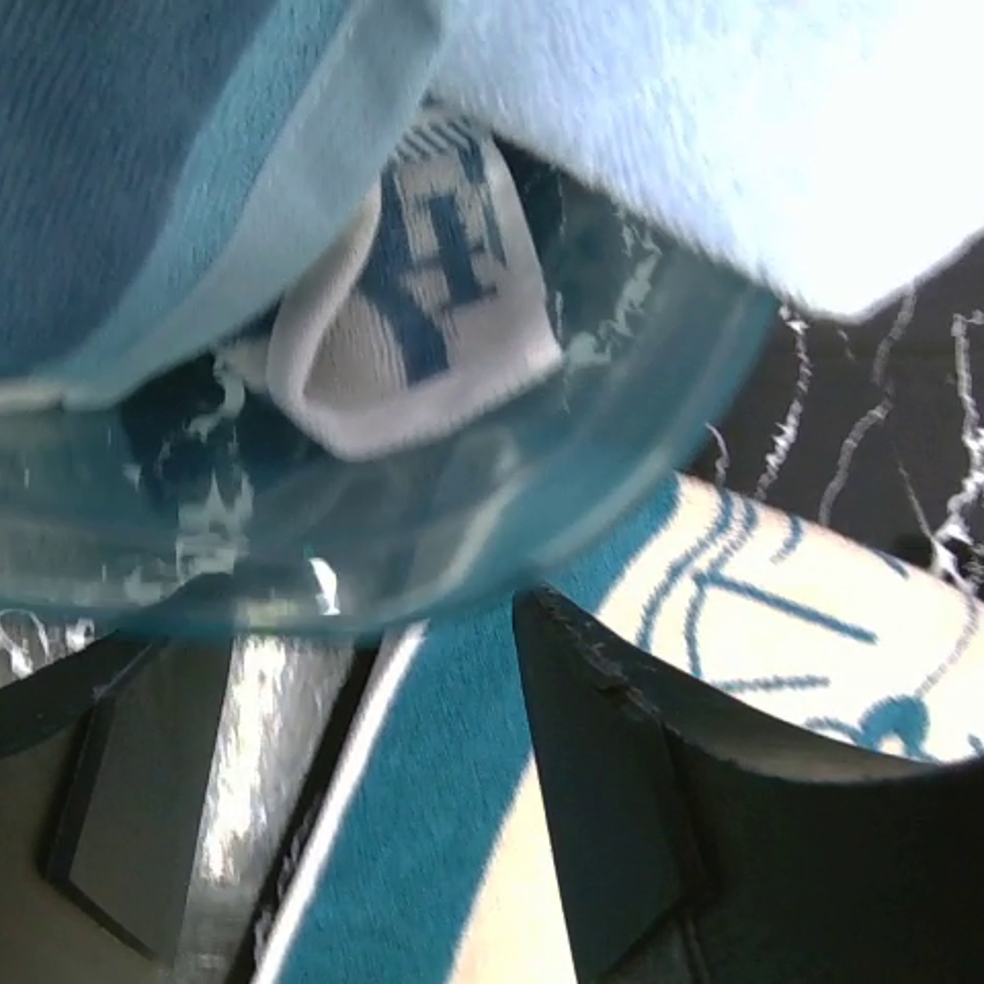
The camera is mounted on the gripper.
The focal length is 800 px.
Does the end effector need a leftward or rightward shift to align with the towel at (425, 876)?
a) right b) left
a) right
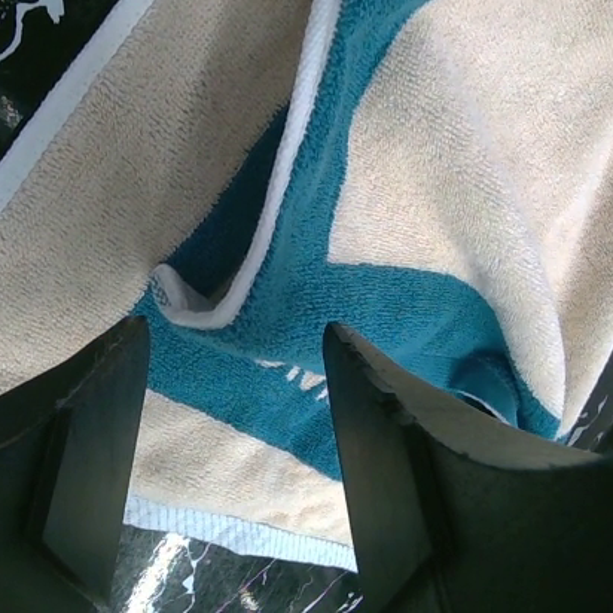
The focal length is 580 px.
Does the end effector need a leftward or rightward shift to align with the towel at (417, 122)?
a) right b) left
a) right
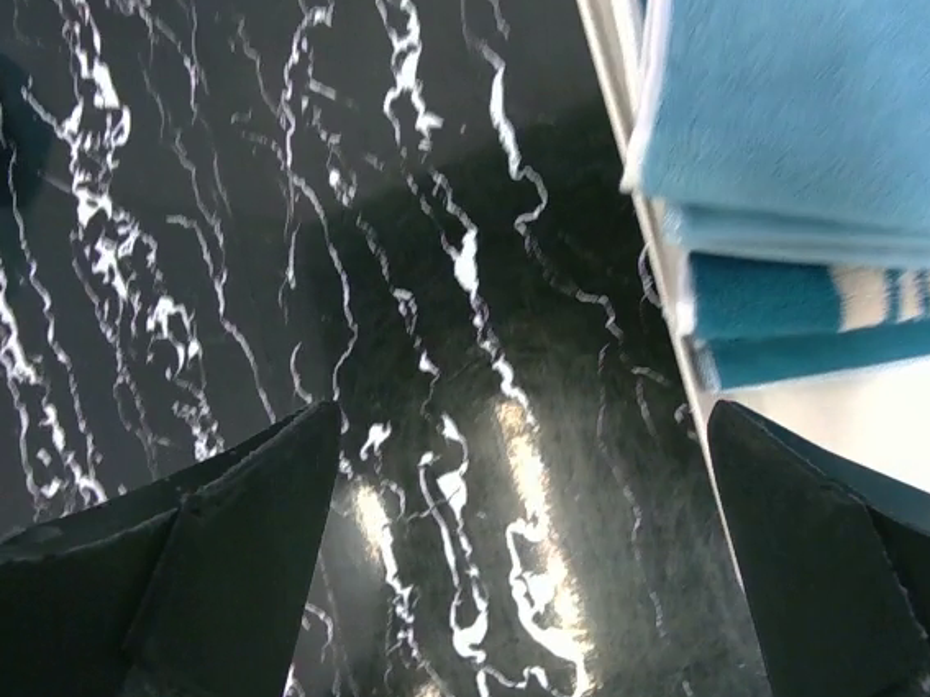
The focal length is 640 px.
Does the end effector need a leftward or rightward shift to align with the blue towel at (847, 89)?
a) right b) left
a) right
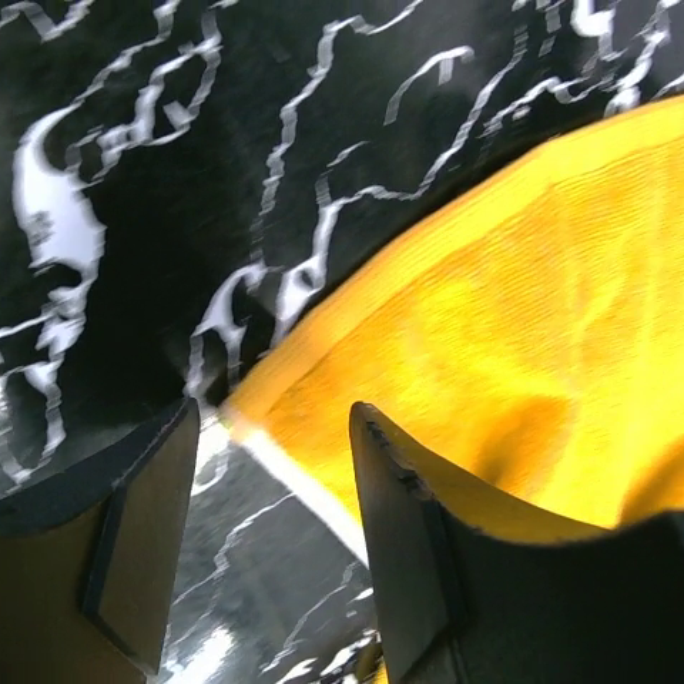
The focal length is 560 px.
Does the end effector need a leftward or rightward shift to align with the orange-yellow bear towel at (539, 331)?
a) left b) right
b) right
